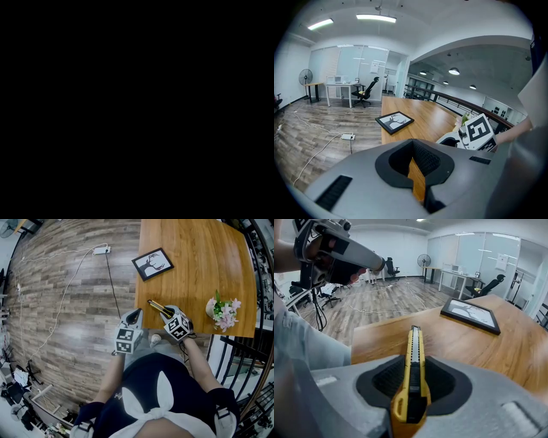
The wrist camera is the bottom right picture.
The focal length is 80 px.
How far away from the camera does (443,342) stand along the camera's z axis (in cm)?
17.6

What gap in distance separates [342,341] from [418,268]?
5.295m

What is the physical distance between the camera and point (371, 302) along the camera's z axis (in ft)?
6.409

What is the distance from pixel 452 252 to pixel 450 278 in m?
1.220

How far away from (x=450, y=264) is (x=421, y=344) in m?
3.058

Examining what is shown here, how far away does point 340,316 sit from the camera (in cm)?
146.4

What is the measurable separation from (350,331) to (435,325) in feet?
4.810

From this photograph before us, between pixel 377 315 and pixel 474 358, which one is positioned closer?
pixel 474 358

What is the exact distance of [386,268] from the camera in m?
3.575

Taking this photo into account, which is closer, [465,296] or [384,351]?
[384,351]

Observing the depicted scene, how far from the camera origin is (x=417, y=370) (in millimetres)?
108

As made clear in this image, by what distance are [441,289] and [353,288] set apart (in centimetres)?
381.4

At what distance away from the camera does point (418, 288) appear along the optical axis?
2.825m

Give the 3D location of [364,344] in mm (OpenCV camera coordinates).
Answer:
(-109, 38, 174)

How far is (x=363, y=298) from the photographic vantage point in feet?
6.980

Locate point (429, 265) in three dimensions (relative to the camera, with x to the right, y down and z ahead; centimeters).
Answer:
(110.3, -374.6, 384.8)

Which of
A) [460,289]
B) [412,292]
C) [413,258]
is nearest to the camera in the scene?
[412,292]

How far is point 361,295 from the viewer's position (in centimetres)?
229.7

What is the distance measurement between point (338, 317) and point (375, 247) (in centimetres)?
405.7

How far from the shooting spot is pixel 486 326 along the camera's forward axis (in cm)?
18.6

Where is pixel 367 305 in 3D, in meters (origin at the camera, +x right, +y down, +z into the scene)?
(-1.103, -0.565, 1.826)

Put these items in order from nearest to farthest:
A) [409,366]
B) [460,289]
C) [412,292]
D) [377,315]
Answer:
[409,366] → [377,315] → [412,292] → [460,289]

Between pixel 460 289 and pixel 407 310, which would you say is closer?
pixel 407 310
